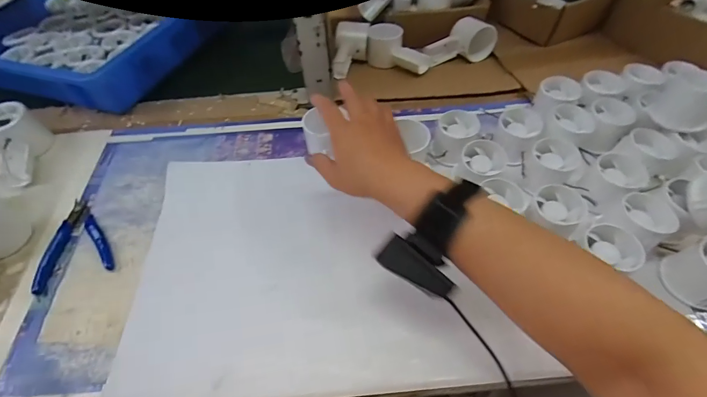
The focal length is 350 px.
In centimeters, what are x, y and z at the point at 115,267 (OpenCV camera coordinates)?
(-26.8, 7.8, 39.1)

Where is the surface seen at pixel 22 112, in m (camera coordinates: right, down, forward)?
(-0.457, -0.118, 0.479)

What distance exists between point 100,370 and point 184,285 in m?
0.10

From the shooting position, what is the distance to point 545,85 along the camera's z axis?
48.1cm

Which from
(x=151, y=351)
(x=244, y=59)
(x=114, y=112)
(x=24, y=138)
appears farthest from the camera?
(x=244, y=59)

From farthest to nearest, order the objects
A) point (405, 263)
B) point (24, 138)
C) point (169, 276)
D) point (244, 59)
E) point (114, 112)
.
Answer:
point (244, 59) → point (114, 112) → point (24, 138) → point (169, 276) → point (405, 263)

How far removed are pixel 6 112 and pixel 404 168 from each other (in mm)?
555

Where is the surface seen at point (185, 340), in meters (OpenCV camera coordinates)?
(-0.166, 0.140, 0.342)

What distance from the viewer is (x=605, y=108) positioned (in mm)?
448

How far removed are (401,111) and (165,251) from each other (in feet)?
1.22

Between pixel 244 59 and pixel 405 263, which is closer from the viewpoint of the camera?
pixel 405 263

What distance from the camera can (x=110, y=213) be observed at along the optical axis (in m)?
0.44

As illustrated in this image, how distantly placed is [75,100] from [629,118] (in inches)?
30.85

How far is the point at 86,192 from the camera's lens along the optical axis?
45.6cm

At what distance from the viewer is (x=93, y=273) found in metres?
0.39

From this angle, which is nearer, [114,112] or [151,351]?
[151,351]

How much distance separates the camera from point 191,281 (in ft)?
1.22

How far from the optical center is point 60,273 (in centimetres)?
39.0

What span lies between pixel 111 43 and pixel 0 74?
0.545 feet

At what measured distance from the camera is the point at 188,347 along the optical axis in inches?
13.33

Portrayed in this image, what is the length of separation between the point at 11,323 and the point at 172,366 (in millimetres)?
188

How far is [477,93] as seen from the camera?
55.0 cm

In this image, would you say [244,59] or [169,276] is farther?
[244,59]
